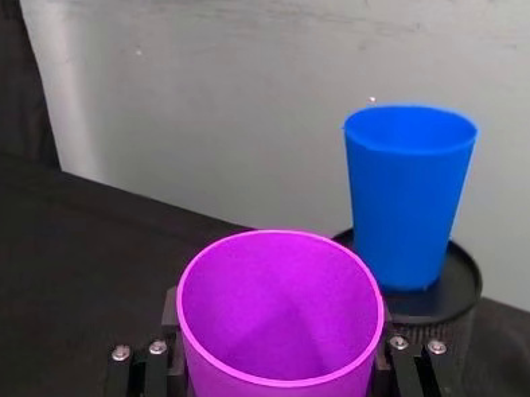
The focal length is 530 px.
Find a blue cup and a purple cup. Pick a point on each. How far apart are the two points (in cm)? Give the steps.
Blue cup: at (408, 152), depth ≈ 23.2 cm
Purple cup: at (280, 307), depth ≈ 15.0 cm
Difference across the image ≈ 7.5 cm
Depth difference = 23.2 - 15.0 = 8.2 cm
Total distance = sqrt(difference across the image^2 + depth difference^2) = sqrt(7.5^2 + 8.2^2) = 11.1 cm
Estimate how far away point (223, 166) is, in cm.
88.4
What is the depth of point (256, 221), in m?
0.891
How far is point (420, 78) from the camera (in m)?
0.661
